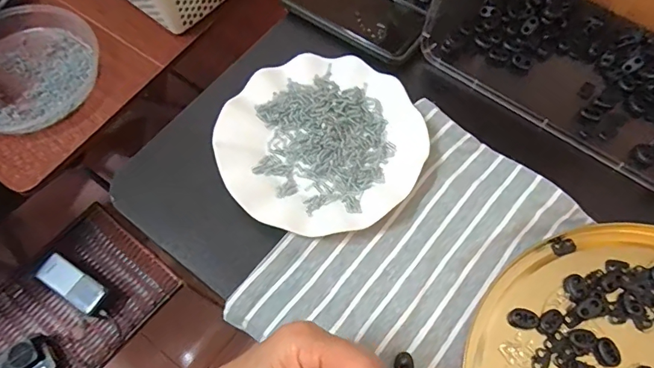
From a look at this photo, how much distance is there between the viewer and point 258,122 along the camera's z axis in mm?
424

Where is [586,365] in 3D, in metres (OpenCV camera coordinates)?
(0.201, 0.141, 0.331)

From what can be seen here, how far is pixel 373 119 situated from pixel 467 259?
0.511 feet

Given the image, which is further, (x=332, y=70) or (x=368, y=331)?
(x=332, y=70)

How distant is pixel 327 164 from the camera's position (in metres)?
0.41

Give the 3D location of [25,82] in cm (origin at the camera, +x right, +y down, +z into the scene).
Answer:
(-48.7, -16.3, 73.5)

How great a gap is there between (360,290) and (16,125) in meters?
0.62

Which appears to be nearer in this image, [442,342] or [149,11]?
[442,342]

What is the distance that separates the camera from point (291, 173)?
1.339 ft

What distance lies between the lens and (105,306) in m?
0.79

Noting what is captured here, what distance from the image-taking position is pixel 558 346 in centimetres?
33.8

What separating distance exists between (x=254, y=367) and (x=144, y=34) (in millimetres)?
699

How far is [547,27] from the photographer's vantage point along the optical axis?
0.46m

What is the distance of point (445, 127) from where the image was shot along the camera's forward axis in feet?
1.40

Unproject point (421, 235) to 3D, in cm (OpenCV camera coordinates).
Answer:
(8.4, 4.6, 38.5)

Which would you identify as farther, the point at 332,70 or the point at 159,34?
the point at 159,34

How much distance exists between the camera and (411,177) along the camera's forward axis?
389 mm

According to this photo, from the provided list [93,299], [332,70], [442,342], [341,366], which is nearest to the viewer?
[341,366]

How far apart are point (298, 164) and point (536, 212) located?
21.7 cm

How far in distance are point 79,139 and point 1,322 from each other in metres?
0.40

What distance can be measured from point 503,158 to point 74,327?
0.77 m

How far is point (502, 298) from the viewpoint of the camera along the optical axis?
358 millimetres

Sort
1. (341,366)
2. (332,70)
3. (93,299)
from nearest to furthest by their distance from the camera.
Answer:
(341,366) < (332,70) < (93,299)
